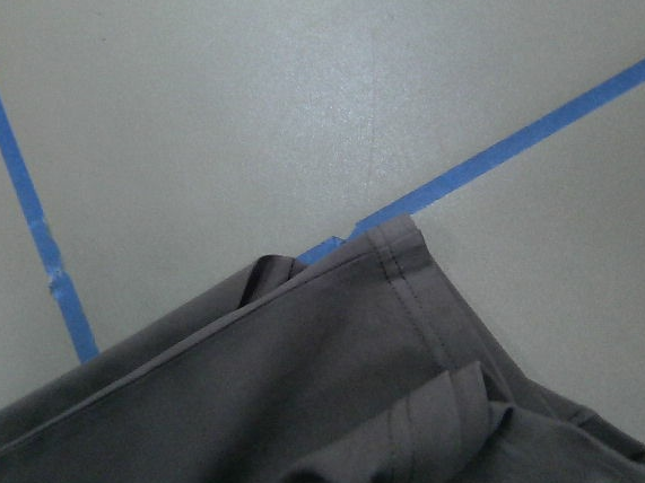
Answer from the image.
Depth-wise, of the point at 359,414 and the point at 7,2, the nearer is the point at 359,414.
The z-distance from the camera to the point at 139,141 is 280 mm.
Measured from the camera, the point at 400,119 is 265 mm away.
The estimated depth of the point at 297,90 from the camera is 279 mm.
